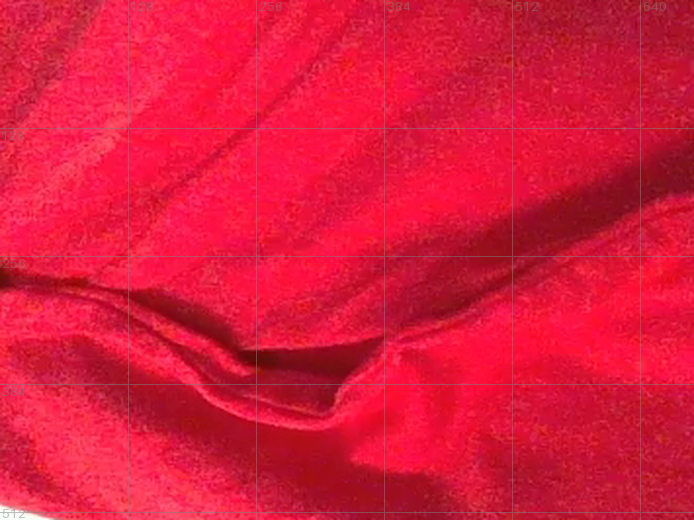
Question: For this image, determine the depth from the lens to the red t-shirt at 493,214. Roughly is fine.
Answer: 18 cm

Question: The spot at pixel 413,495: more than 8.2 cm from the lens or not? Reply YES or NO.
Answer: YES

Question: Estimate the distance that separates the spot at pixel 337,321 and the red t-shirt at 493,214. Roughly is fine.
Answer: 5 cm

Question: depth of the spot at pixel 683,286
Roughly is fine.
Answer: 15 cm

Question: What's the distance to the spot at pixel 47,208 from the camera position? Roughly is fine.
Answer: 27 cm

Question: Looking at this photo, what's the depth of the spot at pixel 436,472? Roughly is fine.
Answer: 19 cm

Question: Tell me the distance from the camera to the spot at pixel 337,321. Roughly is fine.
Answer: 20 cm

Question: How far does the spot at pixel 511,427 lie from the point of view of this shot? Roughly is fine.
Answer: 18 cm

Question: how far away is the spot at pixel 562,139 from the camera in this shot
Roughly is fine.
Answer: 16 cm

